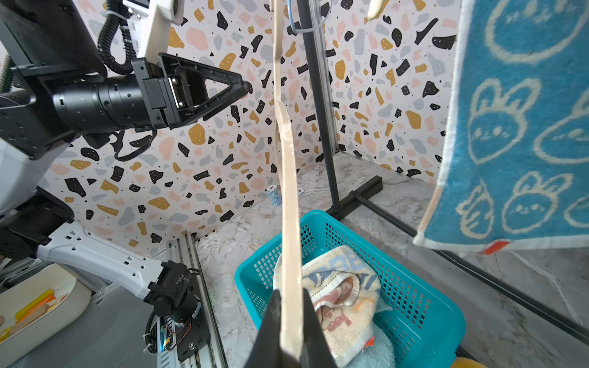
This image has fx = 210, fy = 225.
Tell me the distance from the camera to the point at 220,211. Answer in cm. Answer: 83.2 centimetres
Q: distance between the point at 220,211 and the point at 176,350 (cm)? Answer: 44.2 centimetres
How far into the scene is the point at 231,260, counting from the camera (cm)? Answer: 63.3 centimetres
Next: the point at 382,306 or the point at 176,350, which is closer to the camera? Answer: the point at 382,306
